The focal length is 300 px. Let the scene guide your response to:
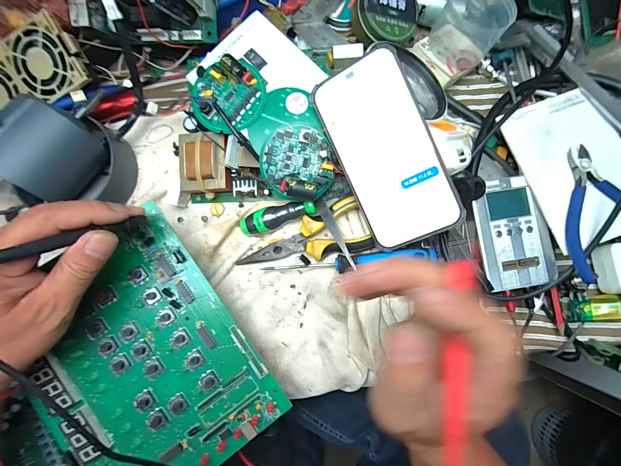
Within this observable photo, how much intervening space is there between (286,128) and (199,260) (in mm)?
161

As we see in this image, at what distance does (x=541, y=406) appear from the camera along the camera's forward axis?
892 mm

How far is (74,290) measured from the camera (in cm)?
19.9

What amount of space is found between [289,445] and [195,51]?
19.49 inches

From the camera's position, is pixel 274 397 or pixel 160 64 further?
pixel 160 64

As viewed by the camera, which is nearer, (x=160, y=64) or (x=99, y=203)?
(x=99, y=203)

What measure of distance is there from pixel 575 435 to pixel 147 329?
911mm

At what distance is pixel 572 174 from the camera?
0.28m

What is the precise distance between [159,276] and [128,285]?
2.5cm

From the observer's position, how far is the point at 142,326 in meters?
0.25

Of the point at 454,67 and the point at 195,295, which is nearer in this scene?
the point at 195,295

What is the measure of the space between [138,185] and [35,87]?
0.438ft

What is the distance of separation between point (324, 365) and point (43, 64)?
1.324 ft

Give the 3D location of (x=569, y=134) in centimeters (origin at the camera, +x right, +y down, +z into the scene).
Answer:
(24.4, -9.3, 28.5)

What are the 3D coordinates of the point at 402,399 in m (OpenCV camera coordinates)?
(0.046, 0.082, 0.150)

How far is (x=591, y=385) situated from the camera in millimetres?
532

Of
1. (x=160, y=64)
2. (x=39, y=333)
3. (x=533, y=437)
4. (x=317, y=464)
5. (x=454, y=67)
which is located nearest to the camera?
(x=39, y=333)

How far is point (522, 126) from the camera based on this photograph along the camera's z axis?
0.941 ft

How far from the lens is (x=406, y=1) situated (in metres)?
0.31

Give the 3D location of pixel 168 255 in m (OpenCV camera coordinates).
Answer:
(-0.124, 0.020, 0.264)

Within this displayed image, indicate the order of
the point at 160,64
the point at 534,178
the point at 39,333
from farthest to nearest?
the point at 160,64 → the point at 534,178 → the point at 39,333

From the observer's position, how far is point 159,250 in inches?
10.42

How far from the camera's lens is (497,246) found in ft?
0.91
